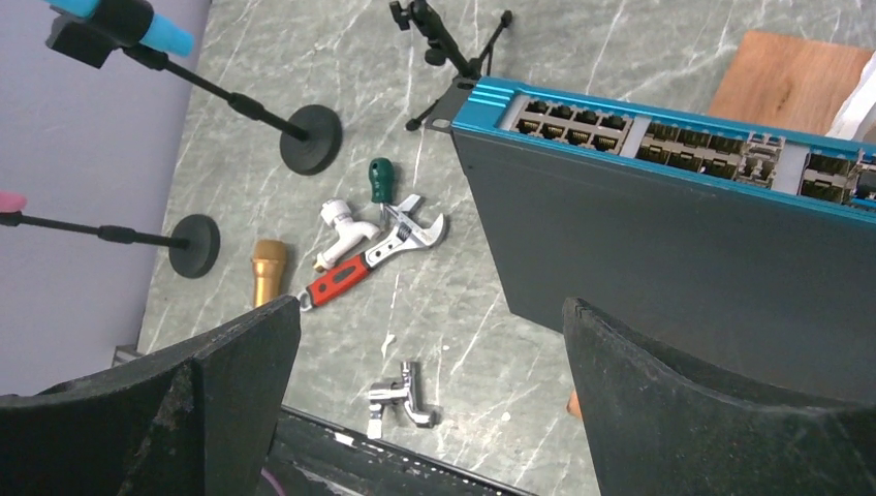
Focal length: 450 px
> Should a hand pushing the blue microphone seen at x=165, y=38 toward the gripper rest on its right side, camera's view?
no
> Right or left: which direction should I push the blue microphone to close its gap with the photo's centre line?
right
